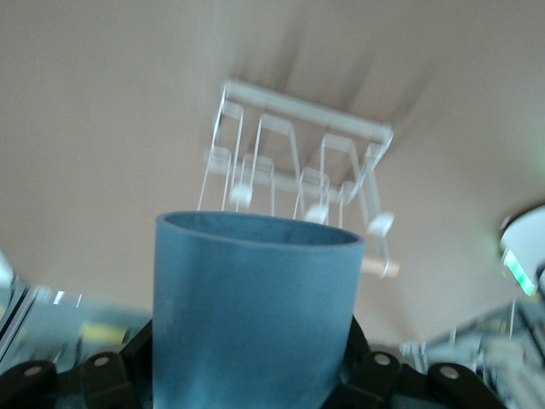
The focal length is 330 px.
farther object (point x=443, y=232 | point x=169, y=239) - point x=443, y=232
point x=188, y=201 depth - 57 cm
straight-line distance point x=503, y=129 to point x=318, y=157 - 25 cm
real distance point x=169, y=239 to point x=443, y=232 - 61 cm
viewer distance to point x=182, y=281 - 10 cm
